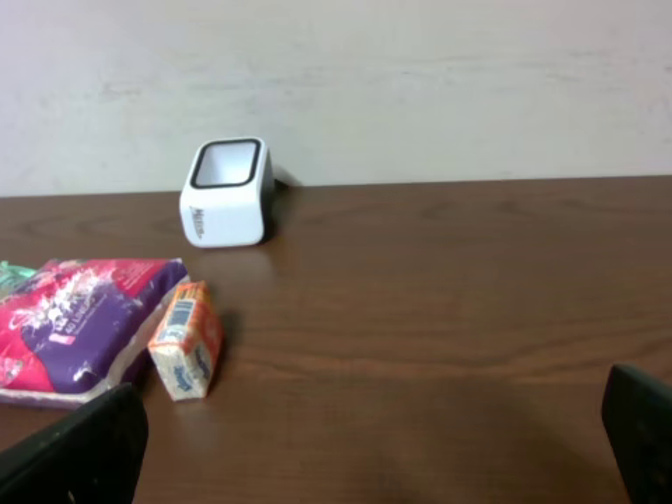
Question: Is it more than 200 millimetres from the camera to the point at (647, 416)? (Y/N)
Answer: N

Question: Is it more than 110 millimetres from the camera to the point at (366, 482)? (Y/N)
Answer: Y

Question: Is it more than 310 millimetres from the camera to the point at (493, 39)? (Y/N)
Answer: Y

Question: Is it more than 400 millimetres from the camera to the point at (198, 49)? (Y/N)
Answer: Y

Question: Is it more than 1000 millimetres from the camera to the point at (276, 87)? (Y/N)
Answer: N

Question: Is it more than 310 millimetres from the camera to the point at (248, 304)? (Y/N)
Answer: Y

